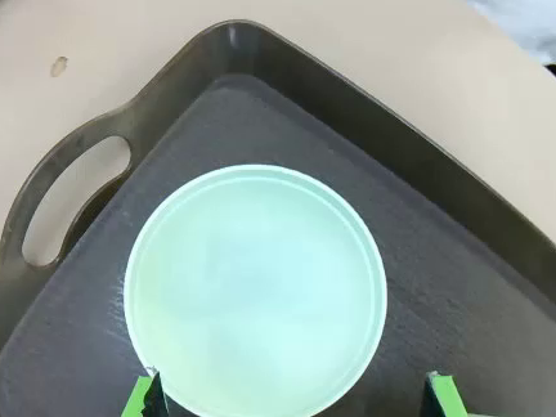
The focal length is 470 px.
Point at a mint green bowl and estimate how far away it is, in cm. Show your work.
Position in the image: (258, 290)
Endpoints: (124, 296), (385, 296)
Span in pixels = 385 - 124 = 261 px
Actual span ≈ 11.1 cm
Depth = focal length × actual span / span in pixels = 470 × 11.1 / 261 = 20.0 cm
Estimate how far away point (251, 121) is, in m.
0.26
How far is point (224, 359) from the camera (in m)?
0.20
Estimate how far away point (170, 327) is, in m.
0.20
